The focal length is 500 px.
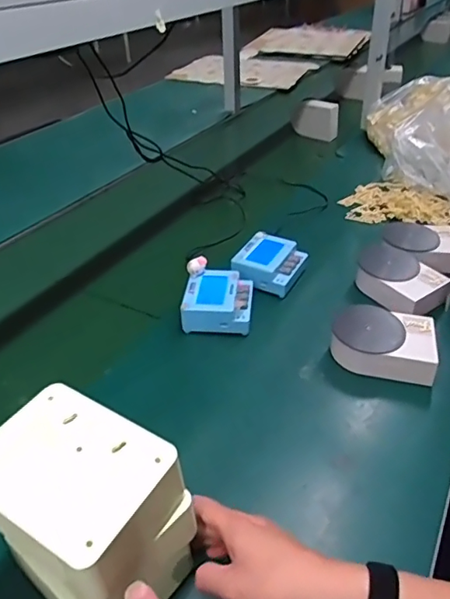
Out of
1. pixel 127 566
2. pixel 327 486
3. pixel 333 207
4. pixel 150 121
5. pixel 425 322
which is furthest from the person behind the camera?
pixel 150 121

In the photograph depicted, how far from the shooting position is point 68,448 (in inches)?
15.53

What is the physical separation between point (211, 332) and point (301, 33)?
7.860 ft

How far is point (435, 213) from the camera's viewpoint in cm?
97.7

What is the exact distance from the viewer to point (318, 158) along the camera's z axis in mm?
1291

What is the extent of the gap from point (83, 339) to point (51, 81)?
196.0 centimetres

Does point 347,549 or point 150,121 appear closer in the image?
point 347,549

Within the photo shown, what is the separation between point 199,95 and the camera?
5.404 feet

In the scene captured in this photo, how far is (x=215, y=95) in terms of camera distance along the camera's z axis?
5.343ft

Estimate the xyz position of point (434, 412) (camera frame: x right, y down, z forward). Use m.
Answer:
(0.266, 0.142, 0.626)

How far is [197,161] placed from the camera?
139.9 centimetres

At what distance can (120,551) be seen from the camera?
36.1 centimetres

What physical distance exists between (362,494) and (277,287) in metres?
0.340

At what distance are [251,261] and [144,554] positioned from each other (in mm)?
488

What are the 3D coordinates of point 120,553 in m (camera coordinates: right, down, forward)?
(-0.072, 0.176, 0.360)

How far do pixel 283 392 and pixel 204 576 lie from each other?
28.2cm

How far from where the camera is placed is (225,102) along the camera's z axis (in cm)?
155.4

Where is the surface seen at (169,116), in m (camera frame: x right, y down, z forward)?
(-0.175, -0.578, 1.553)

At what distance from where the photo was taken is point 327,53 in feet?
7.005

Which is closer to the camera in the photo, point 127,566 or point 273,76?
point 127,566

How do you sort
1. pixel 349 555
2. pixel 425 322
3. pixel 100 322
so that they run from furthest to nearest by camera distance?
pixel 100 322 → pixel 425 322 → pixel 349 555

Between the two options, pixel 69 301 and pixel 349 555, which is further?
pixel 69 301

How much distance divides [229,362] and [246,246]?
222 millimetres
